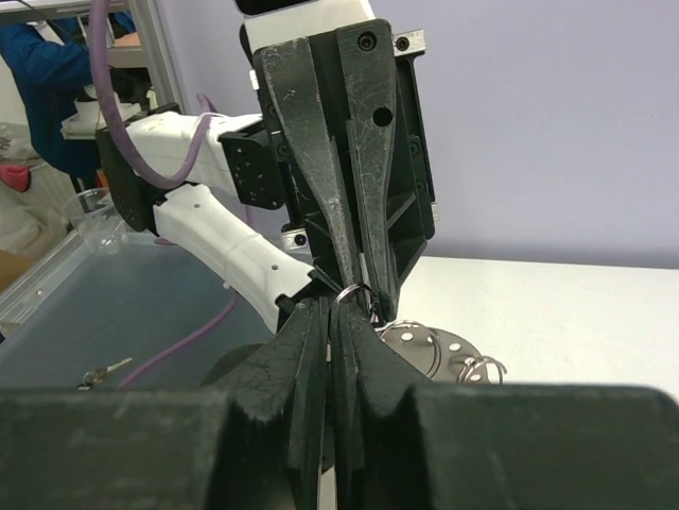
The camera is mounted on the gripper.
**Give the 3D distance separating pixel [505, 131] and pixel [246, 72].
Options: 16 cm | 35 cm**
35 cm

**Along the camera's depth axis, how much farther is pixel [505, 131] than pixel [326, 60]?
Options: 20 cm | 5 cm | 41 cm | 10 cm**
41 cm

**Looking at this photo, is pixel [206, 33] or pixel [243, 142] farther from where the picture was taken?
Options: pixel [243, 142] | pixel [206, 33]**
pixel [206, 33]

**For this image, is pixel [246, 72] less than 100 cm away from the camera?
Options: Yes | No**
Yes

**Calculate the distance from pixel [272, 119] to pixel [326, 60].
Options: 3 cm | 6 cm**
3 cm

**Check which of pixel [272, 119] and pixel [171, 197] is farther from the camera.
Options: pixel [171, 197] | pixel [272, 119]**
pixel [171, 197]

